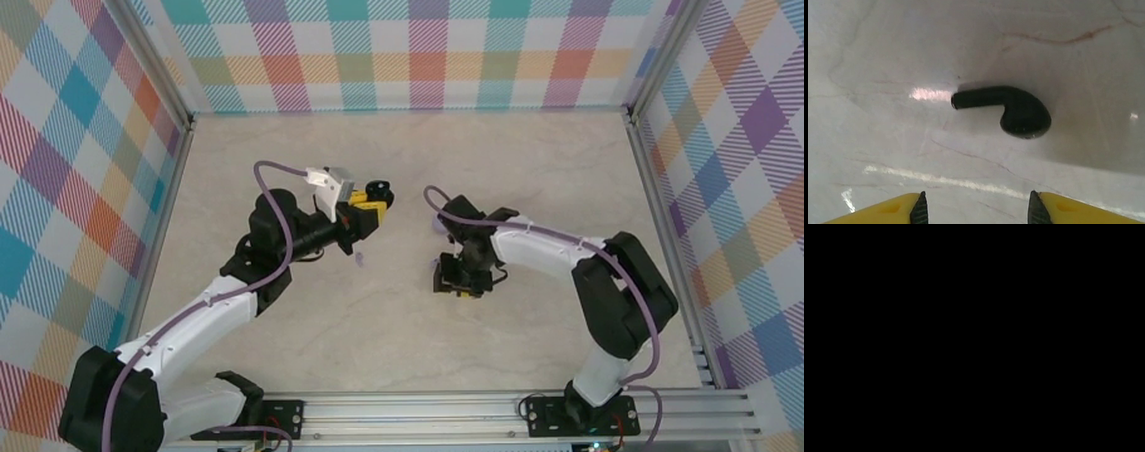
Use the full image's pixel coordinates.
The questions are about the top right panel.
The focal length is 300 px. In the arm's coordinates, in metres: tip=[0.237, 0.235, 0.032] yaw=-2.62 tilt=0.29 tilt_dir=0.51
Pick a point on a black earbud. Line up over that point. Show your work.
Black earbud: pixel (1006, 111)
Spot straight below the gripper: (993, 162)
Error right in the image ~ 0.005 m
Error up in the image ~ 0.024 m
Image right, in the arm's axes = (cos(yaw), sin(yaw)) = (cos(-2.62), sin(-2.62)) = (-0.867, -0.498)
Image up, in the arm's axes = (-sin(yaw), cos(yaw)) = (0.498, -0.867)
Move = error right * image right + error up * image up = 0.005 * (-0.867, -0.498) + 0.024 * (0.498, -0.867) = (0.008, -0.023) m
Goal = tip + move = (0.237, 0.235) + (0.008, -0.023) = (0.245, 0.212) m
Distance to move = sqrt(0.008**2 + (-0.023)**2) = 0.024 m
Lined up before moving (within 0.02 m)? 0.024 >= 0.02, so no
